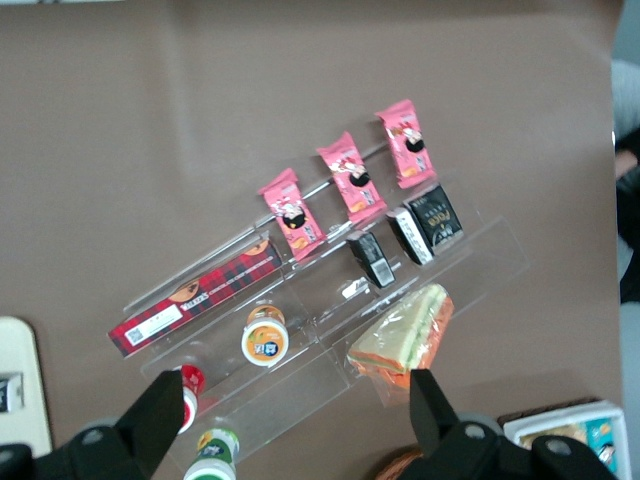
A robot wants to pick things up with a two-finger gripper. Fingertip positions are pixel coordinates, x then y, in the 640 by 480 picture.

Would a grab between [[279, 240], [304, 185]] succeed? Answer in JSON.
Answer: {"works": false, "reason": "blocked"}

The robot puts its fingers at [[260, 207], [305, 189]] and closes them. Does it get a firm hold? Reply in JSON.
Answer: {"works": true}

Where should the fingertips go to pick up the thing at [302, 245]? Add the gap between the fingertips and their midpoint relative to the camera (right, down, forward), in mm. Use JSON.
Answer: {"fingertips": [[271, 218], [304, 196]], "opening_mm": 59, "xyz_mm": [-54, -50, 574]}

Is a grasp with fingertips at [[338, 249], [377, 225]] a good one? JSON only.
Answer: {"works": true}

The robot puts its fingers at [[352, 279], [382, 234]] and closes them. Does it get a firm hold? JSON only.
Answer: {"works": true}

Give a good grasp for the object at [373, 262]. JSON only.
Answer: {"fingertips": [[352, 266], [385, 248]]}

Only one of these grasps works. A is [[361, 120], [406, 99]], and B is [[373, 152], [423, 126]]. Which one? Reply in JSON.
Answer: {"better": "B", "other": "off_balance"}

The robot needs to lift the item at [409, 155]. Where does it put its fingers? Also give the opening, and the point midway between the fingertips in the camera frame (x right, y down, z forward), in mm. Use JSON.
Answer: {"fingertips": [[378, 155], [422, 133]], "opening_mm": 78, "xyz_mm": [116, -146, 588]}

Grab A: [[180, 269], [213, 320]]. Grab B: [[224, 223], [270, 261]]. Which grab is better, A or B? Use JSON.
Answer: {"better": "A", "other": "finger_hits_object"}

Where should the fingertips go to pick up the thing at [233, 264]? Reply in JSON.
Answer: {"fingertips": [[188, 272], [213, 312]]}

